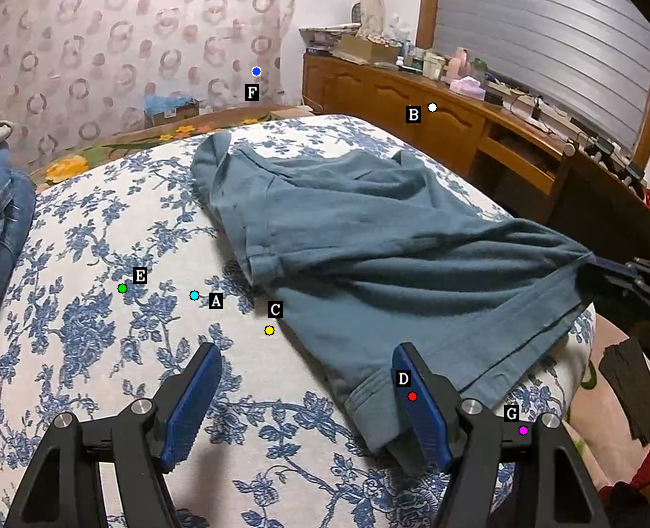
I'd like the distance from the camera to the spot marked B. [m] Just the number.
1.172
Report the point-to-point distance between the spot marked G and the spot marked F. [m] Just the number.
2.159
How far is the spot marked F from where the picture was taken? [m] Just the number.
1.659
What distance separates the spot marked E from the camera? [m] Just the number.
0.163
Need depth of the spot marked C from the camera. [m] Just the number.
0.159
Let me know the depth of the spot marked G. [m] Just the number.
0.062
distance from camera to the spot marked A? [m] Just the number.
0.169
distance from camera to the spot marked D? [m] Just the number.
0.090
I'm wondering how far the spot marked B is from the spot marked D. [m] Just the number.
1.415
